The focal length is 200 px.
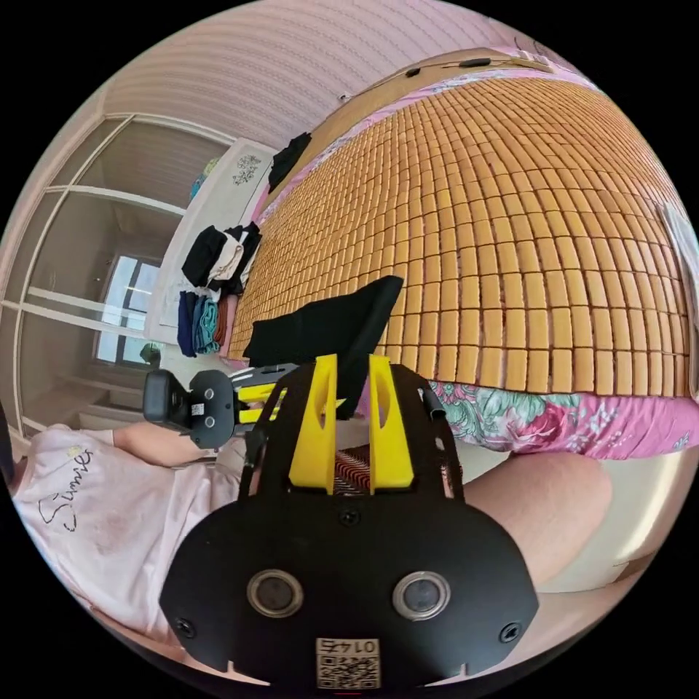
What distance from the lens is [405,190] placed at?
28.9cm

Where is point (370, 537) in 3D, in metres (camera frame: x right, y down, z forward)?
(0.005, 0.045, 0.039)

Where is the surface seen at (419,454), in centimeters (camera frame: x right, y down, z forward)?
(2.4, 3.4, 6.5)

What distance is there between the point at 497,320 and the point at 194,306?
1197mm

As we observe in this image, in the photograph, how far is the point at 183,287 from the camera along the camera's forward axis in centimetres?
104.8

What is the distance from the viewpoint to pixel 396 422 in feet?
0.251

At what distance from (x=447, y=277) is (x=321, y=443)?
238 millimetres

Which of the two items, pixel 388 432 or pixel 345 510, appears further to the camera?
pixel 388 432

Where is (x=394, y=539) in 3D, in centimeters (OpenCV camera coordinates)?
(1.1, 4.6, 3.8)

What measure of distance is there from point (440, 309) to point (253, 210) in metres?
1.780

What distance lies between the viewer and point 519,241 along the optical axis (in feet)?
0.522

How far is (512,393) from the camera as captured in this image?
0.159 metres

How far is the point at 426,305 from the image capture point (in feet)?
0.780

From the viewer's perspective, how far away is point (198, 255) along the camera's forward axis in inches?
28.86

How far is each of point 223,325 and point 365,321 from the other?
94.8cm

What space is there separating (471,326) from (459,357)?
36mm

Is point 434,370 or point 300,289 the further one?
point 300,289

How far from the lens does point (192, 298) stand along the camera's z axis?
84.2cm

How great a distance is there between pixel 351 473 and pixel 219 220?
5.800ft

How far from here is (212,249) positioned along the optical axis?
0.705 metres

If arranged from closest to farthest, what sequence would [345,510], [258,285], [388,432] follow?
1. [345,510]
2. [388,432]
3. [258,285]

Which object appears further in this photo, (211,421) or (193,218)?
(193,218)

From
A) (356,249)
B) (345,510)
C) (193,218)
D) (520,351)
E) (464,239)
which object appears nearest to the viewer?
(345,510)
